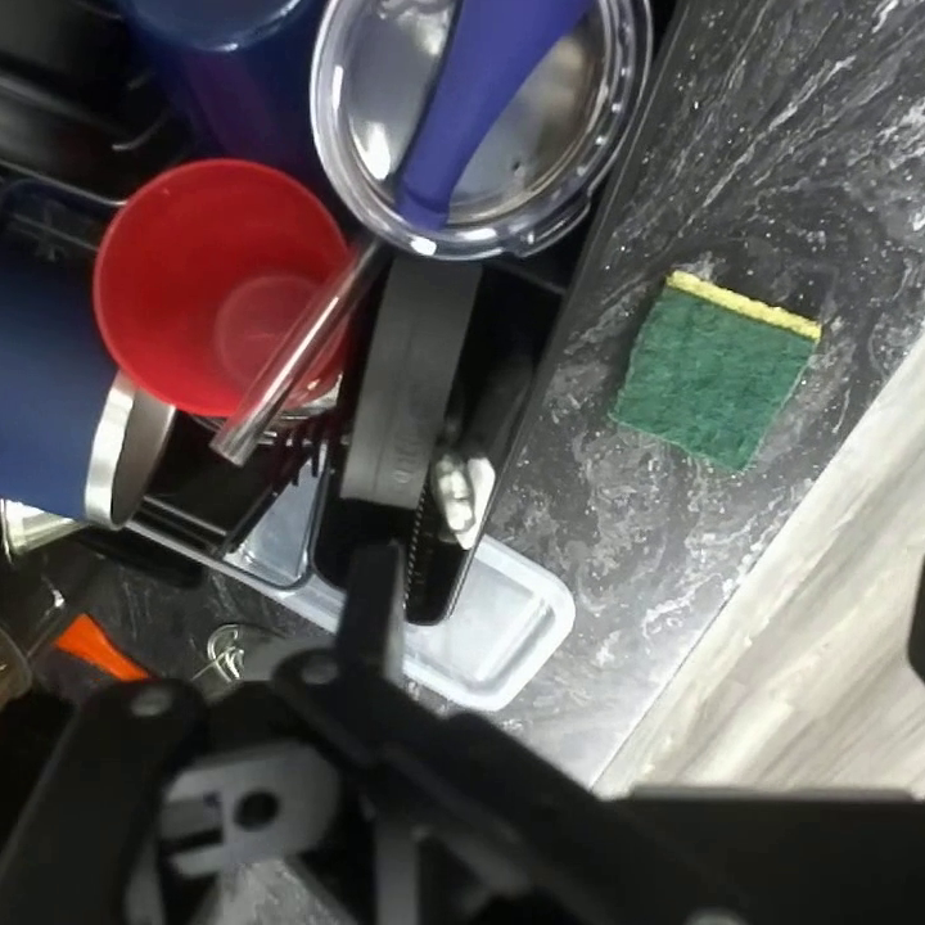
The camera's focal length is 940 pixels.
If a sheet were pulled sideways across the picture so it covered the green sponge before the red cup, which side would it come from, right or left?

right

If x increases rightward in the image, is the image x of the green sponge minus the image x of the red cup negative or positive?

positive

